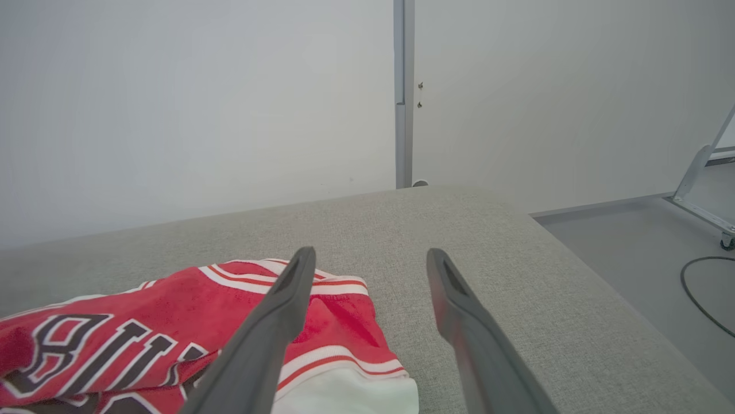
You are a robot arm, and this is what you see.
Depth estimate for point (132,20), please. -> Around 39.6 cm.
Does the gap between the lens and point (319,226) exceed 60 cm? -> No.
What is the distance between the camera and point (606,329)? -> Around 22.6 cm.
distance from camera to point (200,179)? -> Around 54.1 cm.
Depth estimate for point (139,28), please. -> Around 40.3 cm.
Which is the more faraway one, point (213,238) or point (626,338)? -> Point (213,238).
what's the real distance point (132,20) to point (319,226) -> Around 41.0 cm.
